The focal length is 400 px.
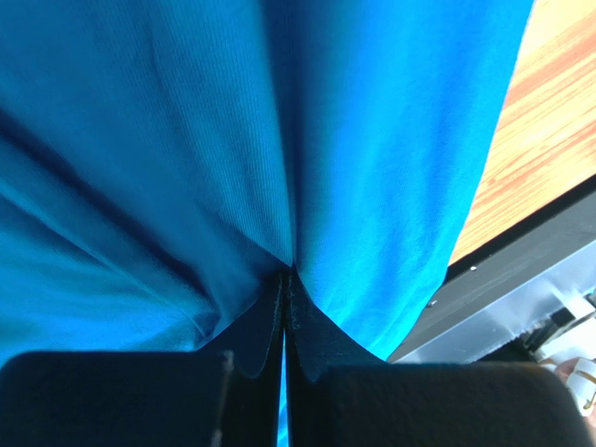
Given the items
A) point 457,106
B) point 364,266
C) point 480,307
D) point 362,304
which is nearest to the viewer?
point 457,106

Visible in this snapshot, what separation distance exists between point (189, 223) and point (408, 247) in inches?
3.50

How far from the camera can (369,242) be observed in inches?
5.82

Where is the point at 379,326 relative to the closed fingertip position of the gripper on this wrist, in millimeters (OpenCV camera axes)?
(44, 29, 46)

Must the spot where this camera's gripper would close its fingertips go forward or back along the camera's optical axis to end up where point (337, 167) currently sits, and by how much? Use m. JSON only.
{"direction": "back", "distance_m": 0.036}

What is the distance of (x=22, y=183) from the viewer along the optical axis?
0.294 ft

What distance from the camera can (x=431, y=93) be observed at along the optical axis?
10.9 centimetres

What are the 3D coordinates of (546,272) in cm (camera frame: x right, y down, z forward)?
(21.4, 4.2, 35.1)

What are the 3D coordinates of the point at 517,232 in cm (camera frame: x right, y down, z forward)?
(13.5, 0.6, 25.1)

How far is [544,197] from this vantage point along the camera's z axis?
219 mm

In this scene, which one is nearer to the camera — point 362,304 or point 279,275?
point 279,275

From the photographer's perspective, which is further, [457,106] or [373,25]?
[457,106]

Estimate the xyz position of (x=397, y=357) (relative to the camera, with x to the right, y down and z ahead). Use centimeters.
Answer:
(8.4, 11.5, 34.6)

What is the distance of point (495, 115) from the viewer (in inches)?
5.00

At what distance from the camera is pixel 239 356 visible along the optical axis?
7.4 cm

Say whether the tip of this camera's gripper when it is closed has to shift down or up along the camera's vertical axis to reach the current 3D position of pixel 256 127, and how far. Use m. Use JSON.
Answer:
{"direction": "up", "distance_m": 0.044}

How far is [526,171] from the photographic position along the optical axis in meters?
0.181

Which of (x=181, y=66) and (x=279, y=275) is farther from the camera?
(x=279, y=275)

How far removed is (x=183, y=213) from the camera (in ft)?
0.363

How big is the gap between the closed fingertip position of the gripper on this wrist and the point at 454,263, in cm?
13.9

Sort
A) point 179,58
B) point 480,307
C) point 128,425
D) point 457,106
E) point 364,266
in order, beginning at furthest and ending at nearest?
point 480,307 → point 364,266 → point 457,106 → point 179,58 → point 128,425

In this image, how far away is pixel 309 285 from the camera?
0.146m

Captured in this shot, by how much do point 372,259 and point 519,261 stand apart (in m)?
0.189

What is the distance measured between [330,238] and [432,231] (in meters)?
0.050

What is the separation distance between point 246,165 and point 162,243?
0.117ft

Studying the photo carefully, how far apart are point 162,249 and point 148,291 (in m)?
0.016
